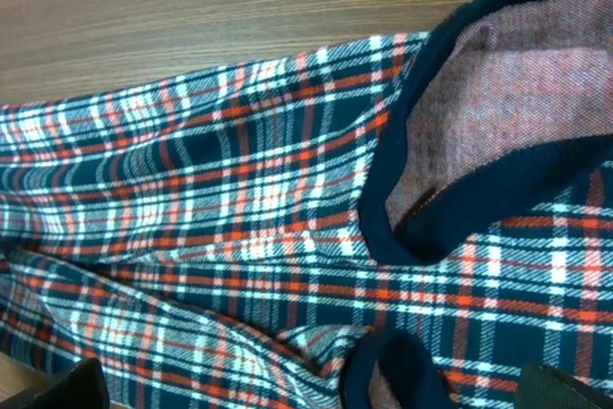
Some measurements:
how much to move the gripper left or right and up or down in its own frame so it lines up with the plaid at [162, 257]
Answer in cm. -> The sideways and vertical offset from the gripper's axis to the plaid at [162, 257] is 9.6 centimetres left and 5.3 centimetres down.
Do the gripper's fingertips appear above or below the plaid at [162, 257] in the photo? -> The gripper's fingertips appear below the plaid at [162, 257] in the photo.
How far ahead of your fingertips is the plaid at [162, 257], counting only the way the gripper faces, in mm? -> Approximately 152 millimetres.
